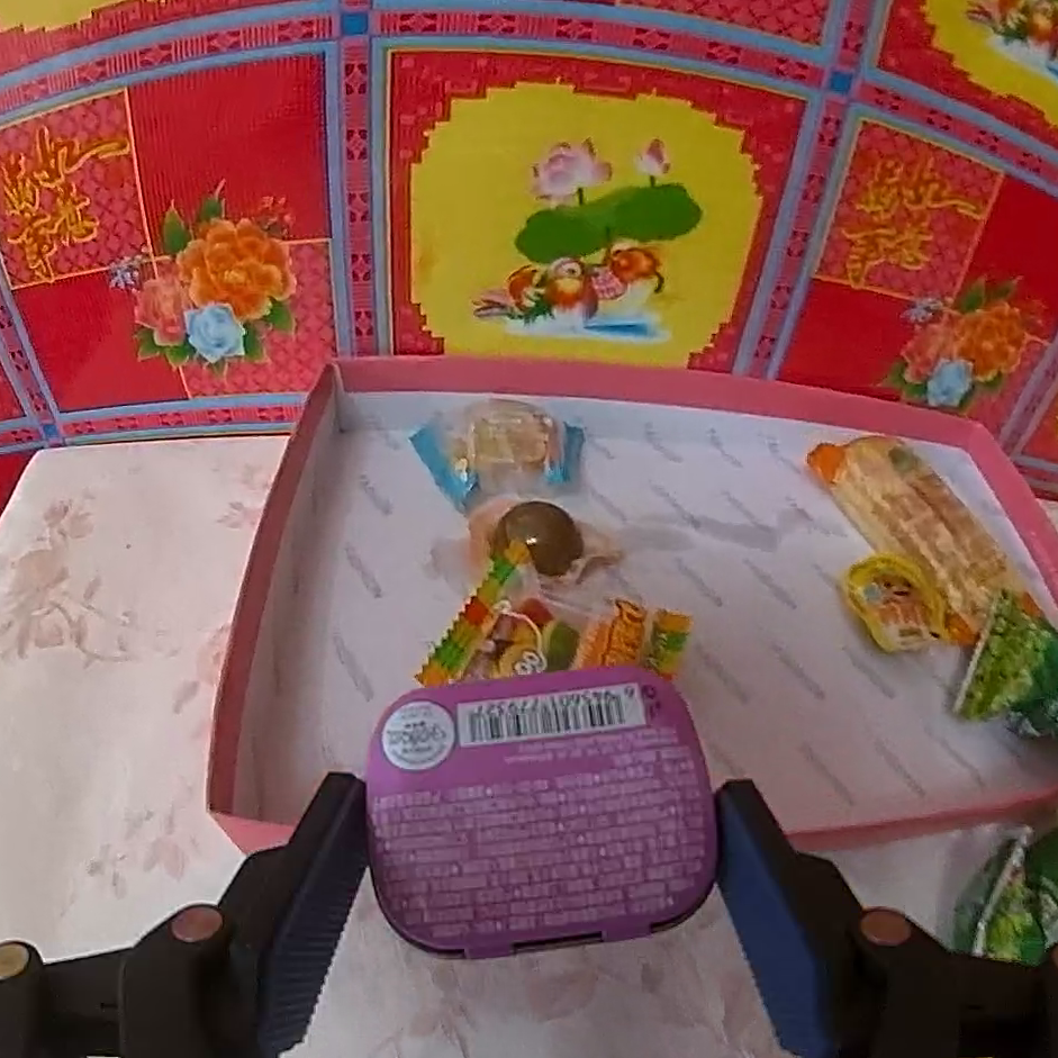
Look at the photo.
The span of the purple tin from edge to edge is 57 millimetres.
In this photo, of the purple tin and the pink tray, the more distant one is the pink tray.
From the viewpoint of this photo, the green packet at [1028, 677] is 176 millimetres away.
